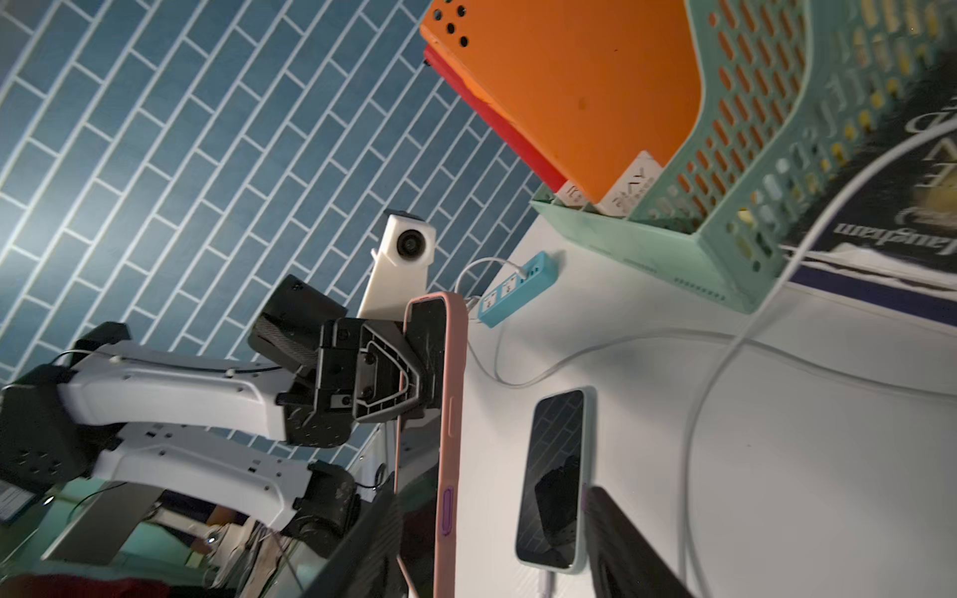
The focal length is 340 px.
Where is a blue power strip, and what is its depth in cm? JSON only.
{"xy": [516, 291], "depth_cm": 52.7}
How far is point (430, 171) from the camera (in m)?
0.659
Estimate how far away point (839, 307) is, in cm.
22.0
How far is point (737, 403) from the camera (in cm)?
23.6
